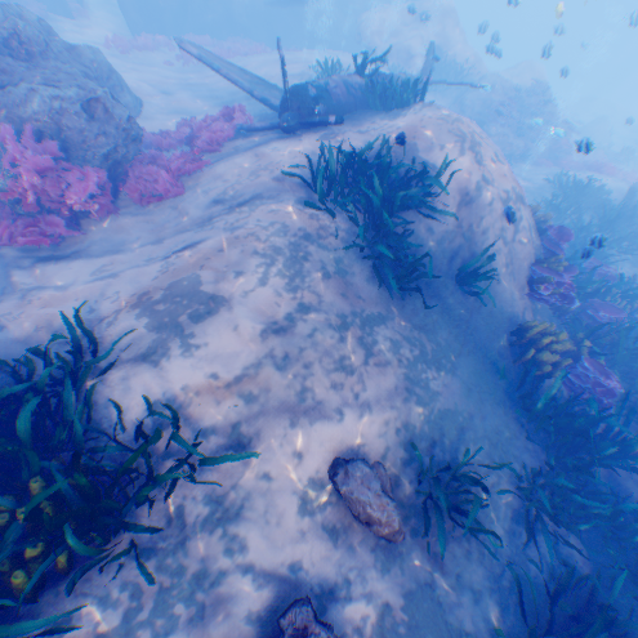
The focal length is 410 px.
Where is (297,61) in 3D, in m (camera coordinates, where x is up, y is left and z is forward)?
(11.73, 0.97, 18.75)

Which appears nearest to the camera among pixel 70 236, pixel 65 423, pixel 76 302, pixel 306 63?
pixel 65 423

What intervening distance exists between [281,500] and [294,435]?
814 millimetres

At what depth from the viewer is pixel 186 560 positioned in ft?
15.5

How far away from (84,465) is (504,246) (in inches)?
342

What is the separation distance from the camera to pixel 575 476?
6.95 metres

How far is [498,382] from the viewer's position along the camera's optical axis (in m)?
7.79

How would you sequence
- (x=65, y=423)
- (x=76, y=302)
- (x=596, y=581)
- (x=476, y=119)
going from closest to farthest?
(x=65, y=423), (x=596, y=581), (x=76, y=302), (x=476, y=119)

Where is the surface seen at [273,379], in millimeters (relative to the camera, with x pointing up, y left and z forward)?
(-822, 605, 5627)

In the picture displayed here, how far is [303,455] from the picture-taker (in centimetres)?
547

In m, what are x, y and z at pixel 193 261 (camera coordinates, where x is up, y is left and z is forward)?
(0.96, 2.06, 6.88)

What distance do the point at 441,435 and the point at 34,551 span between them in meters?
5.39

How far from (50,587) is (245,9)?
1209 inches

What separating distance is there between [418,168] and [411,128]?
1.36 meters

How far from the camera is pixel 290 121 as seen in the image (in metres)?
10.0

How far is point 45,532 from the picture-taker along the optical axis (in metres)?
4.26

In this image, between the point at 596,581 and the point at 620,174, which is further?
the point at 620,174

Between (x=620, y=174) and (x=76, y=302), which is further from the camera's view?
(x=620, y=174)

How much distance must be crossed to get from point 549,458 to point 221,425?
218 inches

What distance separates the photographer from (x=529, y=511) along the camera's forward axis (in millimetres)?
6519

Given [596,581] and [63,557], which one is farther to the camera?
[596,581]

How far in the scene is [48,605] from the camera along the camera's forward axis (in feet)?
13.7

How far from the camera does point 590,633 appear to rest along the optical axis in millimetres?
4845
